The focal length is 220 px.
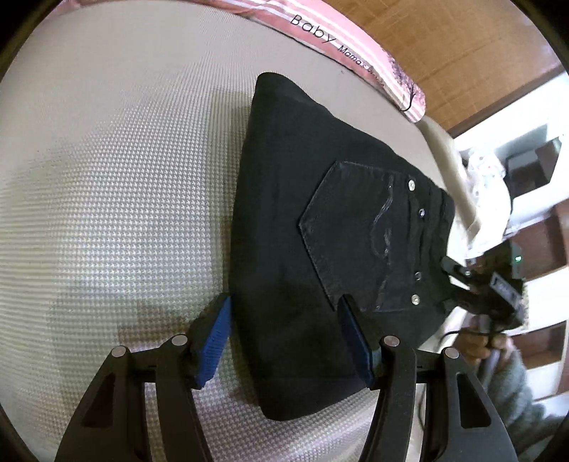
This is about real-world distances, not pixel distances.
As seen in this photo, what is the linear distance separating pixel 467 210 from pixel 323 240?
3.002ft

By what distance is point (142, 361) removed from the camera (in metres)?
0.061

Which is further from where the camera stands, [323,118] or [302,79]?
[302,79]

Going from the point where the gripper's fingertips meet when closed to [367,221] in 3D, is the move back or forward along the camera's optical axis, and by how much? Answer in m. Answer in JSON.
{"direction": "forward", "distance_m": 0.037}

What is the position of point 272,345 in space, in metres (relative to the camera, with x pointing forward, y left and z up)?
(0.112, 0.008, -0.059)

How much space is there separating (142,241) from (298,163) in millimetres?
112

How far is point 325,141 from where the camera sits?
0.504 ft

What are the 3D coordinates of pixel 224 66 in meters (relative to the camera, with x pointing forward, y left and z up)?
(0.183, 0.070, 0.197)

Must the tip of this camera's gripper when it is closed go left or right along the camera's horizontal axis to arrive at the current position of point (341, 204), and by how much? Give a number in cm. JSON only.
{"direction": "right", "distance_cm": 4.1}

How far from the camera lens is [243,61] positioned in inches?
7.94

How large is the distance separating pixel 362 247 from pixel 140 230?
0.154m

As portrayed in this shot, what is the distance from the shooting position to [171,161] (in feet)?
0.430

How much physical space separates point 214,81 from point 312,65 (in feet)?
0.717

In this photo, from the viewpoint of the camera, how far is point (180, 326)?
0.109 m

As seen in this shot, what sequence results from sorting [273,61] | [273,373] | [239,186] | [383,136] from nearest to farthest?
[273,373]
[239,186]
[273,61]
[383,136]

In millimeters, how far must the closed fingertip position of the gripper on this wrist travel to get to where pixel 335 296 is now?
33

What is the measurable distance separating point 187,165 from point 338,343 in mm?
156

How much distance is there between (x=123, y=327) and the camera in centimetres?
9.1

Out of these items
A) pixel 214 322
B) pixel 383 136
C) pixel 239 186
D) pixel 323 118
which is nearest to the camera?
pixel 214 322

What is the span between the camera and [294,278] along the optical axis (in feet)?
0.424

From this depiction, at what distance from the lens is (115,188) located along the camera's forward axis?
10.5cm

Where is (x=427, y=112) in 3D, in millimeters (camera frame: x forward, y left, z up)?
(623, -556, 503)

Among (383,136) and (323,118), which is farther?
(383,136)

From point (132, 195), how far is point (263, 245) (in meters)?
0.091

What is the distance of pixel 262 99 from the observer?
0.138 m

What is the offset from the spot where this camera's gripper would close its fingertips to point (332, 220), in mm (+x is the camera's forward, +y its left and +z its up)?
(20, -32, 49)
